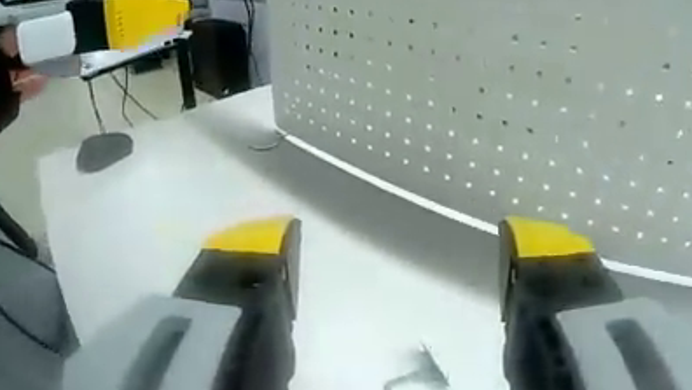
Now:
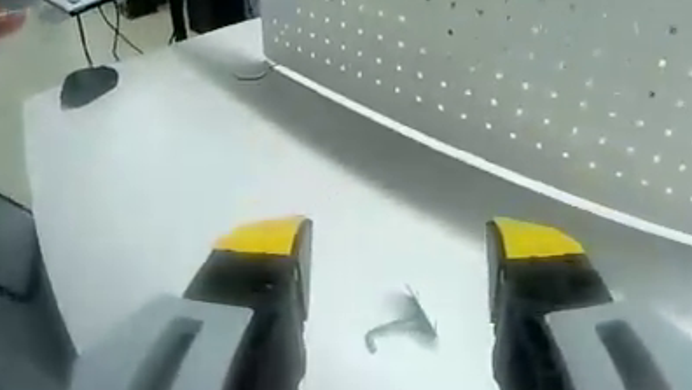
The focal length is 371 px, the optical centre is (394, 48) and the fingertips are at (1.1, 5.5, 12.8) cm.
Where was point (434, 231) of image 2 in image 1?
[445, 291]
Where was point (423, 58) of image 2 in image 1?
[430, 133]
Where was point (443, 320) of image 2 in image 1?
[456, 371]
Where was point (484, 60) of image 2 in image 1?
[487, 133]
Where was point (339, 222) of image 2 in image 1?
[351, 284]
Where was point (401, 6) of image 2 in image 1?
[407, 84]
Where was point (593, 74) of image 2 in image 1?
[590, 143]
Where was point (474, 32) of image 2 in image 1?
[476, 108]
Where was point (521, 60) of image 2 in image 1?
[521, 132]
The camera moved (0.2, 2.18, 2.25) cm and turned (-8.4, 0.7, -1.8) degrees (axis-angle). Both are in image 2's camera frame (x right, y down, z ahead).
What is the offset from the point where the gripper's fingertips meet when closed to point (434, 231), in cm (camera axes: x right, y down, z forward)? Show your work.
Match in image 1: (445, 291)
Lens distortion: too large to triangulate
Depth by eye ≈ 26.7 cm
Right of the camera ≈ 3.2 cm
Down from the camera ≈ 14.6 cm
From the fingertips = (right, down, depth) - fingertips = (3.2, 14.6, 26.7) - (1.1, 5.5, 12.8) = (2.1, 9.1, 13.9) cm
Between the fingers? no
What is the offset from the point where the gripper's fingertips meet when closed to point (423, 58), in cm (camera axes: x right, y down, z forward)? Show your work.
Match in image 1: (430, 133)
Lens distortion: too large to triangulate
Depth by eye ≈ 34.8 cm
Right of the camera = (x - centre x) · depth / focal length = (423 - 394) · 34.8 / 371 = 2.7 cm
Down from the camera = (y - centre y) · depth / focal length = (58 - 48) · 34.8 / 371 = 0.9 cm
From the fingertips = (right, down, depth) - fingertips = (2.7, 0.9, 34.8) - (1.1, 5.5, 12.8) = (1.6, -4.6, 22.0) cm
Between the fingers? no
